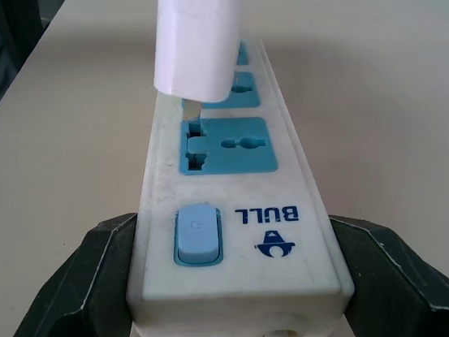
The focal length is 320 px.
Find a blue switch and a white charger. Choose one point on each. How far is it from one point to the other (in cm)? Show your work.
Blue switch: at (196, 234), depth ≈ 8.0 cm
White charger: at (196, 45), depth ≈ 8.7 cm
Difference in the image plane ≈ 5.1 cm
Depth difference = 8.7 − 8.0 = 0.7 cm
Straight-line distance = √(difference in the image plane² + depth difference²) = √(5.1² + 0.7²) = 5.1 cm
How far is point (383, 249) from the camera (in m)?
0.07
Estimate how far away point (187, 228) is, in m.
0.08
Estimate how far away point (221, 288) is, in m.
0.07
